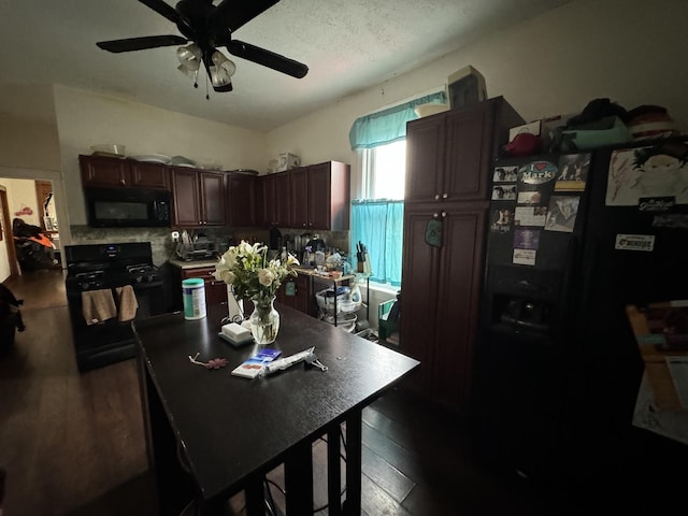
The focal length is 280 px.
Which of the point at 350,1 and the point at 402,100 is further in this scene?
the point at 402,100

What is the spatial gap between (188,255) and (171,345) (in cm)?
272

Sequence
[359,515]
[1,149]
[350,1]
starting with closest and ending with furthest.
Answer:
[359,515] < [350,1] < [1,149]

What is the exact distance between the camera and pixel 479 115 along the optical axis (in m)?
1.68

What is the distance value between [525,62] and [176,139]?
13.0ft

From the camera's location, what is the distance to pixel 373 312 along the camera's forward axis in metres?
3.11

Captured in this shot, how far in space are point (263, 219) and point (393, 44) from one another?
9.11 feet

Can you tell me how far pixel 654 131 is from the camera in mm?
1256

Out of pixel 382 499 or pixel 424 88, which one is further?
pixel 424 88

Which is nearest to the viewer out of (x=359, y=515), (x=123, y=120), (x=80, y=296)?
(x=359, y=515)

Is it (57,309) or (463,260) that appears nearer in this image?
(463,260)

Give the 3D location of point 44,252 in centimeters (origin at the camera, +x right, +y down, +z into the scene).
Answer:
(-772, -15, 712)

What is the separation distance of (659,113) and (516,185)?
653mm

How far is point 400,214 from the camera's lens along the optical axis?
2.79 meters

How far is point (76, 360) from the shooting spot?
257 cm

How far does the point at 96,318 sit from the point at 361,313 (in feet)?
8.43

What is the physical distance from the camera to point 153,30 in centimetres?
209

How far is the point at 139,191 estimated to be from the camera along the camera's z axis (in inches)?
128

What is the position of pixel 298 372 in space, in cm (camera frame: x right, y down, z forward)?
(-17, 43, 104)

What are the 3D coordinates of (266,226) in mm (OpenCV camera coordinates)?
(-1194, -486, 4230)

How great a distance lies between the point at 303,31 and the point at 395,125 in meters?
1.09

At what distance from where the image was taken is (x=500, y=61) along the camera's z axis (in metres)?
2.10

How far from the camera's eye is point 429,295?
201 centimetres
